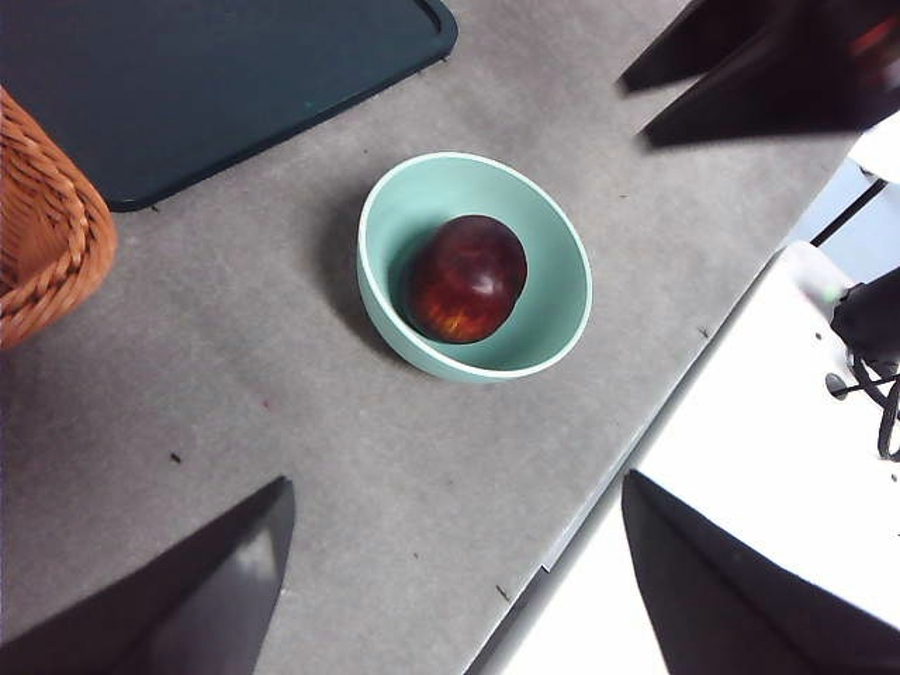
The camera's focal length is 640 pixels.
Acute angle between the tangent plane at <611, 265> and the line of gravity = 90 degrees
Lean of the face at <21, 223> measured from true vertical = 23 degrees
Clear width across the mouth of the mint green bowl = 11.5 centimeters
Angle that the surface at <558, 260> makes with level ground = 74 degrees
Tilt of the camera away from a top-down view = 32 degrees
